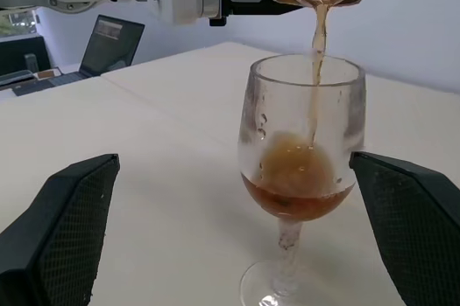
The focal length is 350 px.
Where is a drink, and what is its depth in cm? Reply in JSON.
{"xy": [293, 184], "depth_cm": 18.3}
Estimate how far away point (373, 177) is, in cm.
9.3
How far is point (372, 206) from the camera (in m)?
0.093
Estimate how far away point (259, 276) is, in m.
0.274
